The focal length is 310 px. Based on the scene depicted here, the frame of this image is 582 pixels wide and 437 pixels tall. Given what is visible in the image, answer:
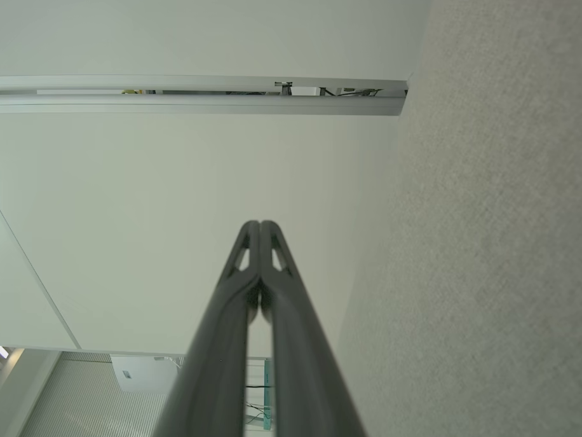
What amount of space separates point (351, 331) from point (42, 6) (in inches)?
32.27

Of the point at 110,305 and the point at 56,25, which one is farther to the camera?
the point at 110,305

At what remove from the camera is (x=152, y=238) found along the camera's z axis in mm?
841

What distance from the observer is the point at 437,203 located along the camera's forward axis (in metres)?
0.267

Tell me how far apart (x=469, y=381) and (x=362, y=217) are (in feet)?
2.057

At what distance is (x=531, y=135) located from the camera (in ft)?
0.559

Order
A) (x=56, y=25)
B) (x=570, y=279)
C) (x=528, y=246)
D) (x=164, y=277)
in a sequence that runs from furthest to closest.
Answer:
(x=164, y=277), (x=56, y=25), (x=528, y=246), (x=570, y=279)

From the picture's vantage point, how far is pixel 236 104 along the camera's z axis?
2.116 ft

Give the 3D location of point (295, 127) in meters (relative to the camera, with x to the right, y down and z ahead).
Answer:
(0.008, -0.200, 0.682)

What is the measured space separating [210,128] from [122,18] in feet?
0.834

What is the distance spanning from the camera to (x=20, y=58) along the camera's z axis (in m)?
0.557

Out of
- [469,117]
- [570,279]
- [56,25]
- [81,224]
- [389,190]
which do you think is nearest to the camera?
[570,279]

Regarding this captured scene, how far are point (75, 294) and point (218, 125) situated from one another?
0.768m

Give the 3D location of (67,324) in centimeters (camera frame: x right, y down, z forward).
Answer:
(-80.2, 38.2, 104.3)

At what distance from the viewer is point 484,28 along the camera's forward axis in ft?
0.687

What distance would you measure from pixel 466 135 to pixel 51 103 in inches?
29.92

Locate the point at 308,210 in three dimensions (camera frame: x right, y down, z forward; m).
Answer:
(0.044, -0.021, 0.817)

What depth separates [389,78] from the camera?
631mm

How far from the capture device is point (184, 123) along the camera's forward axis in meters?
0.660

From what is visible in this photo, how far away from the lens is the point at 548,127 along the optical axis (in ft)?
0.524

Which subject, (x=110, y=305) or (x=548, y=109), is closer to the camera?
(x=548, y=109)

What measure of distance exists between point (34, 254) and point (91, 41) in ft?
2.097

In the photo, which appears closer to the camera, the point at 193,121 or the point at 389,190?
the point at 389,190
